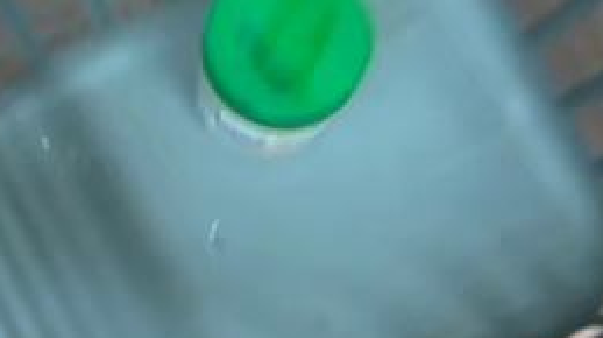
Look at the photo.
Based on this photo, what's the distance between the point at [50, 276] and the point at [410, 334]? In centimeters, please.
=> 17.5
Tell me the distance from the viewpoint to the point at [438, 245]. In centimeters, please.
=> 37.8
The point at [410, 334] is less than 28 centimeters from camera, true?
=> No.
